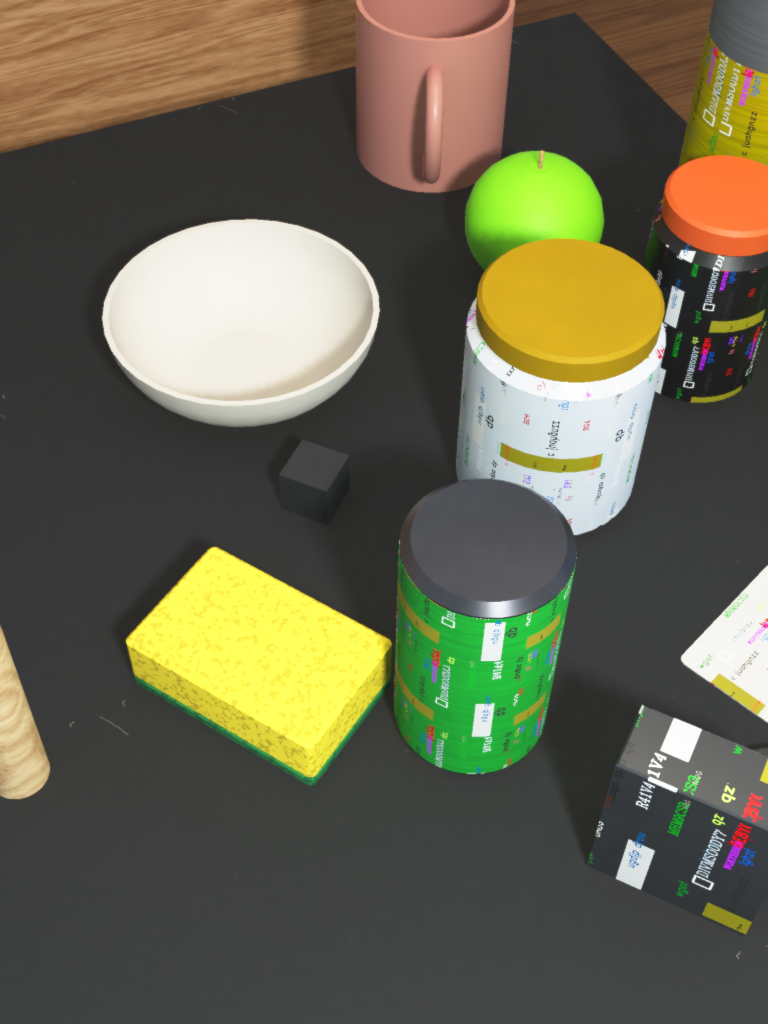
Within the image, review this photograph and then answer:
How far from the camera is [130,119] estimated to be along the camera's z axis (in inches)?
39.97

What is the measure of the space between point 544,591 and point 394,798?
13.3cm

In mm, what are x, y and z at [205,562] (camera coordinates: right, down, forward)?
(-79, 22, 608)

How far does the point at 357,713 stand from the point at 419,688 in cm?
5.1

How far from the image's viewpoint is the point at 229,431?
2.313 ft

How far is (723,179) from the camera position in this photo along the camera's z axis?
2.160ft

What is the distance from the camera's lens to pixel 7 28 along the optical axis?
3.033ft

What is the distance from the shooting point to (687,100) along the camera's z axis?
2.051 meters

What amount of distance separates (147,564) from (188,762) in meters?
0.110

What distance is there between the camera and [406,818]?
567 millimetres

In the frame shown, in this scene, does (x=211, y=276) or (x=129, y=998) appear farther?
(x=211, y=276)

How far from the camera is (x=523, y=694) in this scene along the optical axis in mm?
535

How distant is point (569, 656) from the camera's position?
61.9cm

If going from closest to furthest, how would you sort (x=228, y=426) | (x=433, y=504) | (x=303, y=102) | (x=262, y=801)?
(x=433, y=504)
(x=262, y=801)
(x=228, y=426)
(x=303, y=102)

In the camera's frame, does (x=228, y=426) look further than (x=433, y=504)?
Yes

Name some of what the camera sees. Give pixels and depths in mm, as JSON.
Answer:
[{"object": "bowl", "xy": [241, 321], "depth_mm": 752}, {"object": "jar", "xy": [711, 276], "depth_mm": 650}]

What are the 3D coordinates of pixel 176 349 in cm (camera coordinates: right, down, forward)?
(-11.1, -8.7, 73.5)

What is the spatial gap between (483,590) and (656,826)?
0.365 feet
